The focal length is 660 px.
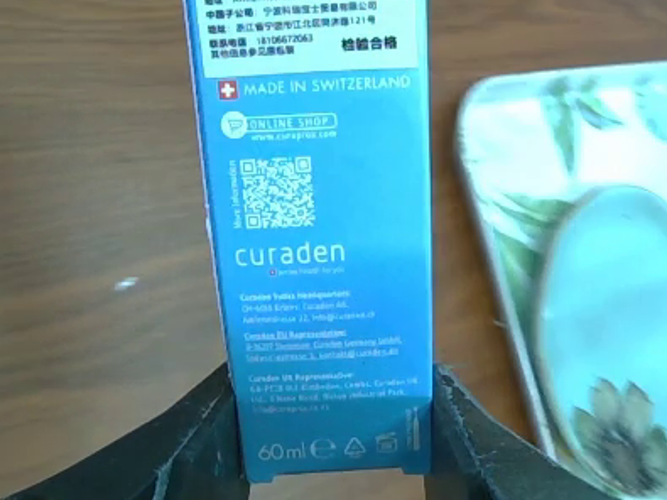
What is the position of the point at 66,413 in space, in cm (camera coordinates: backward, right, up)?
(-25.9, -10.3, -6.3)

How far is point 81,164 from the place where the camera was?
280mm

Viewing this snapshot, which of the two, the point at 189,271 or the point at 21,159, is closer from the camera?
the point at 21,159

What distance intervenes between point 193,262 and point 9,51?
11.2 centimetres

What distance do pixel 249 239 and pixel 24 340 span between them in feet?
0.598

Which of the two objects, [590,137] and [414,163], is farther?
[590,137]

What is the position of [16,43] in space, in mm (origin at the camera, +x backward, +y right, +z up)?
(-276, -129, 84)

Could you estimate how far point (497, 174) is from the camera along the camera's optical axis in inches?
15.71

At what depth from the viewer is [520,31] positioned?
1.452 feet

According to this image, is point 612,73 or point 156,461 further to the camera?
point 612,73

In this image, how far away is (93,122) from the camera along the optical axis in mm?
286

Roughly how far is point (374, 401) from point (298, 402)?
0.014 meters

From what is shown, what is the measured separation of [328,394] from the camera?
11.7 centimetres

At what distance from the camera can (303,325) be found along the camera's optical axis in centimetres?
11.5

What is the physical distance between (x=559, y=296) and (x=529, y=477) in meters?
0.325

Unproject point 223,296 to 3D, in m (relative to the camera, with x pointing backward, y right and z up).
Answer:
(-0.115, -0.019, -0.008)

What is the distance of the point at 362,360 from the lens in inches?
4.56

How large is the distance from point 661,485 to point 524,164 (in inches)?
8.64

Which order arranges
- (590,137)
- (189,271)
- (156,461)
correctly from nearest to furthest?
(156,461) → (189,271) → (590,137)

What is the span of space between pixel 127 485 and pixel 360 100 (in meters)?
0.065

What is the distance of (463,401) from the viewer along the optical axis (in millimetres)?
112

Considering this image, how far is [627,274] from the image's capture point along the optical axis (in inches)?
17.03

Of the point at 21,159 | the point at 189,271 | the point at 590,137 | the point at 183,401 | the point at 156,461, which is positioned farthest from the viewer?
the point at 590,137
